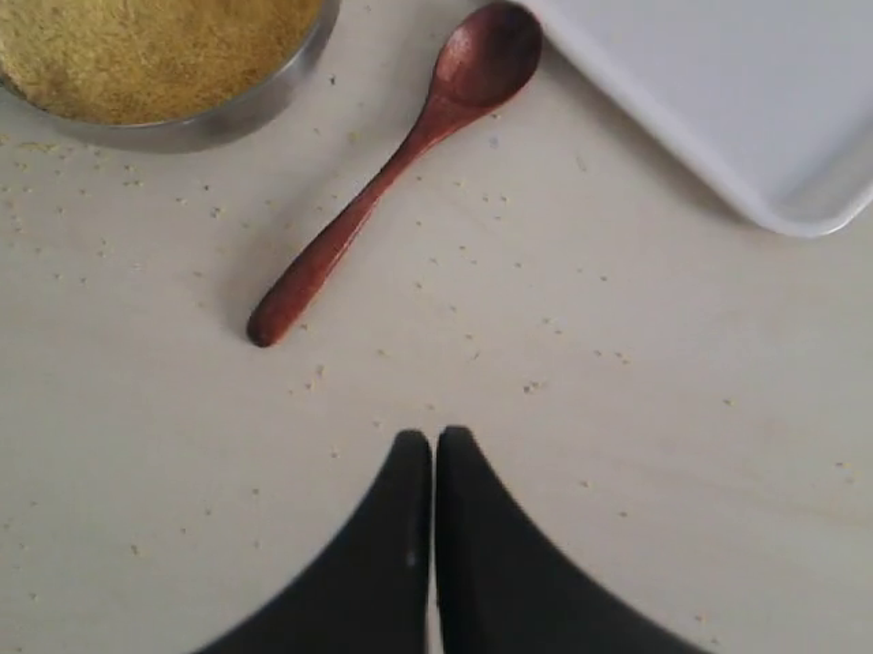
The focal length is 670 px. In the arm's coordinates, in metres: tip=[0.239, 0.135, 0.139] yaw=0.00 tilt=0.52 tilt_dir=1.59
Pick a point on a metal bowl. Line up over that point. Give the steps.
Metal bowl: at (247, 112)
Where the gripper would land: (428, 440)
Error right in the image ~ -0.064 m
Error up in the image ~ 0.113 m
Image right, in the arm's axes = (cos(yaw), sin(yaw)) = (cos(0.00), sin(0.00)) = (1.000, 0.000)
Image up, in the arm's axes = (-sin(yaw), cos(yaw)) = (0.000, 1.000)
Move = error right * image right + error up * image up = -0.064 * (1.000, 0.000) + 0.113 * (0.000, 1.000) = (-0.064, 0.113) m
Target = tip + move = (0.239, 0.135) + (-0.064, 0.113) = (0.175, 0.248) m
Length of the move = sqrt((-0.064)**2 + 0.113**2) = 0.130 m
Lined up to begin with (within 0.02 m)? 0.130 >= 0.02, so no
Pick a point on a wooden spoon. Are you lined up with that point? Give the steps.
Wooden spoon: at (489, 57)
Where the gripper would land: (428, 440)
Error right in the image ~ 0.024 m
Error up in the image ~ 0.164 m
Image right, in the arm's axes = (cos(yaw), sin(yaw)) = (cos(0.00), sin(0.00)) = (1.000, 0.000)
Image up, in the arm's axes = (-sin(yaw), cos(yaw)) = (0.000, 1.000)
Move = error right * image right + error up * image up = 0.024 * (1.000, 0.000) + 0.164 * (0.000, 1.000) = (0.024, 0.164) m
Target = tip + move = (0.239, 0.135) + (0.024, 0.164) = (0.263, 0.299) m
Length of the move = sqrt(0.024**2 + 0.164**2) = 0.166 m
Lined up (within 0.02 m)? 0.166 >= 0.02, so no
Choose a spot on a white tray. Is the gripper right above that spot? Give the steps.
White tray: at (753, 87)
Where the gripper would land: (428, 440)
Error right in the image ~ 0.140 m
Error up in the image ~ 0.154 m
Image right, in the arm's axes = (cos(yaw), sin(yaw)) = (cos(0.00), sin(0.00)) = (1.000, 0.000)
Image up, in the arm's axes = (-sin(yaw), cos(yaw)) = (0.000, 1.000)
Move = error right * image right + error up * image up = 0.140 * (1.000, 0.000) + 0.154 * (0.000, 1.000) = (0.140, 0.154) m
Target = tip + move = (0.239, 0.135) + (0.140, 0.154) = (0.379, 0.289) m
Length of the move = sqrt(0.140**2 + 0.154**2) = 0.208 m
Lined up (within 0.02 m)? 0.208 >= 0.02, so no
